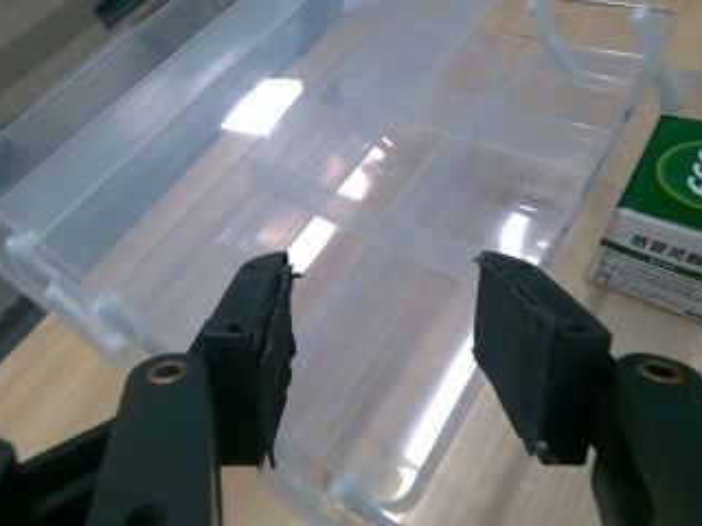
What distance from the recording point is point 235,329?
0.076 meters

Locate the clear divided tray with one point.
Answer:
(398,165)

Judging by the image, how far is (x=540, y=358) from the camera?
0.077 m

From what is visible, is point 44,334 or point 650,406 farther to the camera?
point 44,334

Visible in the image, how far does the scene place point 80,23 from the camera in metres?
1.192

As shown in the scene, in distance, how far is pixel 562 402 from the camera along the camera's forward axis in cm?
7.6

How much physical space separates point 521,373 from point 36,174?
0.741 ft

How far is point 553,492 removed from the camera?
266 millimetres

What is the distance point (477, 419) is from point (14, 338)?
4.158 ft

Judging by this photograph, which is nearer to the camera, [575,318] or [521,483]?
[575,318]

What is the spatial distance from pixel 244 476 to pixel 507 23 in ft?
1.659

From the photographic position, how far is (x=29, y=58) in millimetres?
1118

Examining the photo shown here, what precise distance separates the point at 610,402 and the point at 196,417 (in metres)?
0.058

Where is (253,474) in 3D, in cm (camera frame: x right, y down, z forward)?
(-6.2, 13.4, 30.0)

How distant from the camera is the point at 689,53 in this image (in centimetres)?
43.6

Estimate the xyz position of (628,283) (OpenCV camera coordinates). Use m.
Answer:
(0.176, 0.013, 0.307)

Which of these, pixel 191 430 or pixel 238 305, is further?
pixel 238 305

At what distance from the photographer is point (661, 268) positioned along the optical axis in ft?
0.922
